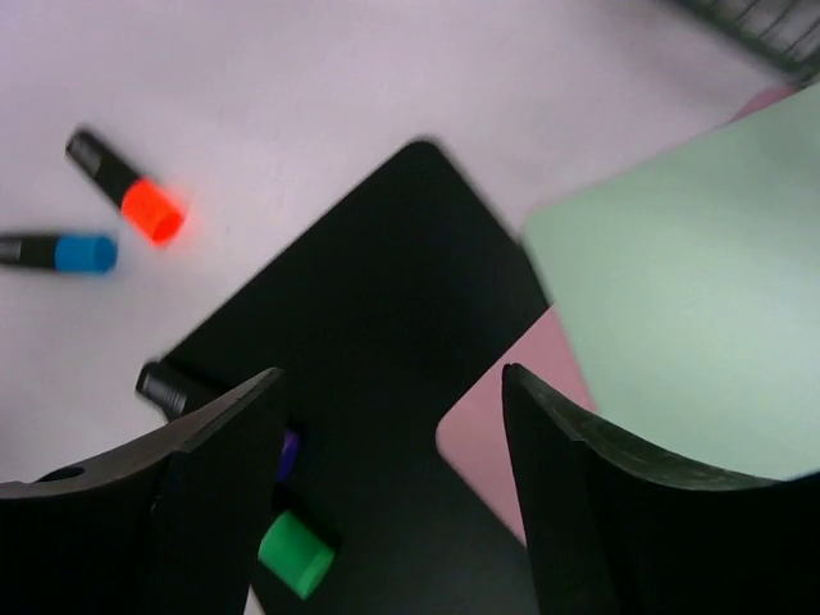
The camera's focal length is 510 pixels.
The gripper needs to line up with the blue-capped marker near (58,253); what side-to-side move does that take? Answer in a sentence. The left/right gap between the gripper fingers and the blue-capped marker near (58,253) measures 21.1 centimetres left.
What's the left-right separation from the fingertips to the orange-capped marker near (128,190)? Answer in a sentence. For the fingers to line up with the orange-capped marker near (128,190), the hand should shift 16.2 centimetres left.
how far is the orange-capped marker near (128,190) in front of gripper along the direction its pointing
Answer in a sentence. Depth-wise, along the approach, the orange-capped marker near (128,190) lies in front of the fingers by 16.6 centimetres.
